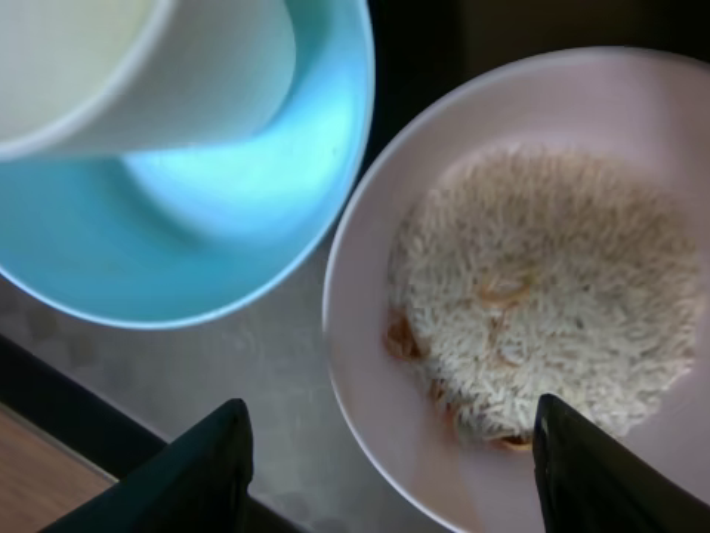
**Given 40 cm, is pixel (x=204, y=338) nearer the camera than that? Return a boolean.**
true

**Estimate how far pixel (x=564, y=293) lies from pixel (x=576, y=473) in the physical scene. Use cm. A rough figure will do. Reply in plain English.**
Around 8 cm, point to point.

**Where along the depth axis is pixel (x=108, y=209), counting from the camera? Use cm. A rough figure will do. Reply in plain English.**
16 cm or so.

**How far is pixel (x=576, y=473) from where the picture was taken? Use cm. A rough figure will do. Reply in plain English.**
That's 8 cm.

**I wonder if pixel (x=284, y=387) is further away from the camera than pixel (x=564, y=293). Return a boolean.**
true

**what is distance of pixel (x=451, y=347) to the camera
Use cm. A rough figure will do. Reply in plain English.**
Pixel (x=451, y=347) sits about 15 cm away.

